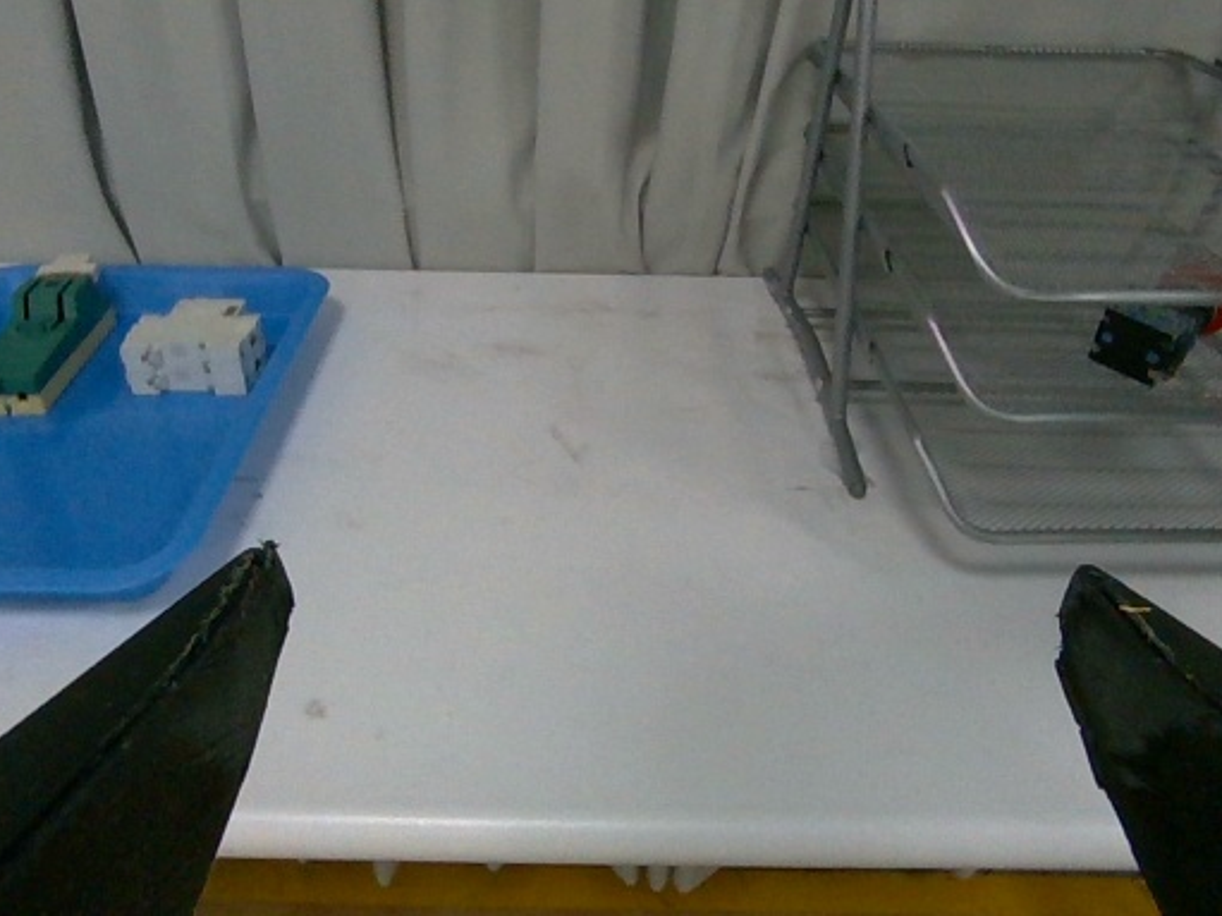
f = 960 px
[request] 100 mm: is the white block wider than that?
[reply] no
[request] How far apart, point to point, are the green-and-cream switch at pixel [39, 338] and the rack at pixel [862, 223] in mm?
[reply] 505 mm
